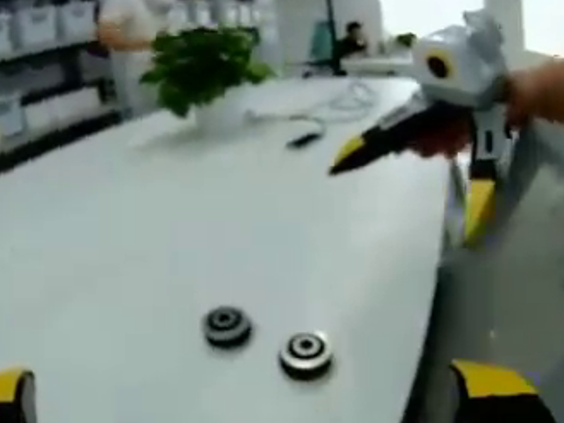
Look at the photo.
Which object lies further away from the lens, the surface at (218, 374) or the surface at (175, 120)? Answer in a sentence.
For the surface at (218, 374) versus the surface at (175, 120), the deeper object is the surface at (175, 120).
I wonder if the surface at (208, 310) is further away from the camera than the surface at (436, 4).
no
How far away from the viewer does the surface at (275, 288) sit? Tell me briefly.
The depth of the surface at (275, 288) is 13.1 inches.
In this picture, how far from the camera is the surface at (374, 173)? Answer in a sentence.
Relative to the camera, the surface at (374, 173) sits at a depth of 20.3 inches.
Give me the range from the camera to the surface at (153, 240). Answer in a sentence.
The range from the camera to the surface at (153, 240) is 16.2 inches.
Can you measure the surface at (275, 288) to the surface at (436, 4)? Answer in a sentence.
Going straight from the surface at (275, 288) to the surface at (436, 4) covers 190.7 inches.
